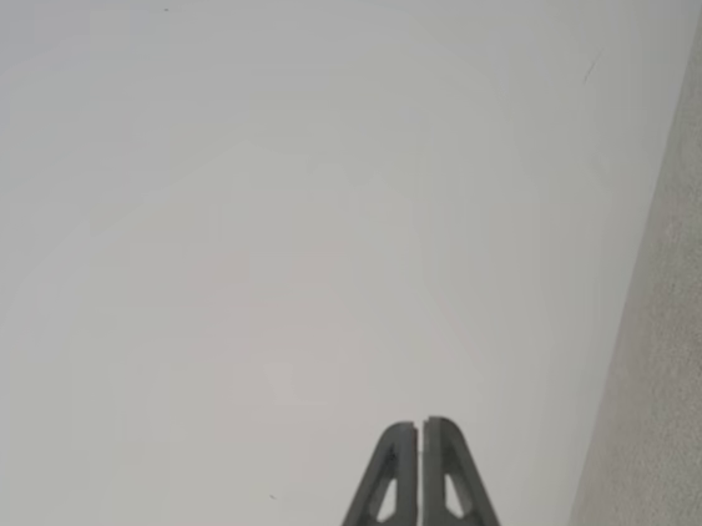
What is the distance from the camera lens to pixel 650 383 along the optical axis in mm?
336

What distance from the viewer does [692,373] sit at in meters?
0.283

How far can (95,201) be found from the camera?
21.28 inches

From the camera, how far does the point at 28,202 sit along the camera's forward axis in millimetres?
541

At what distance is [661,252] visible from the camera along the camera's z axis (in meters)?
0.344

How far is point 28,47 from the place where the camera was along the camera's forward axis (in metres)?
0.504

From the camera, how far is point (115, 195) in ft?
1.769

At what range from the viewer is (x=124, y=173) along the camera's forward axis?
534 mm
